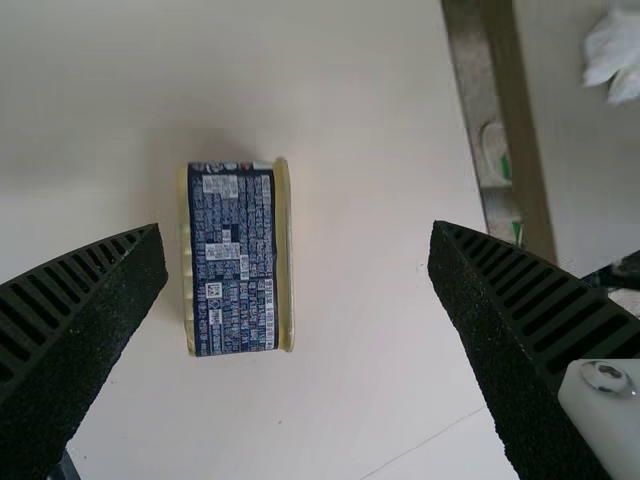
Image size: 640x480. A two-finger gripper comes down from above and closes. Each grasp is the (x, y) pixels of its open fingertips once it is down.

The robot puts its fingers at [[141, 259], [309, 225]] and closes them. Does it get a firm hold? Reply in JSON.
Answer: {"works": true}

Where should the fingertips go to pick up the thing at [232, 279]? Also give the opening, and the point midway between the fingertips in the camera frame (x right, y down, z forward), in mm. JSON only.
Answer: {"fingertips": [[157, 257], [296, 250]], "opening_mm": 72, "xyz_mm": [-47, 7, 206]}

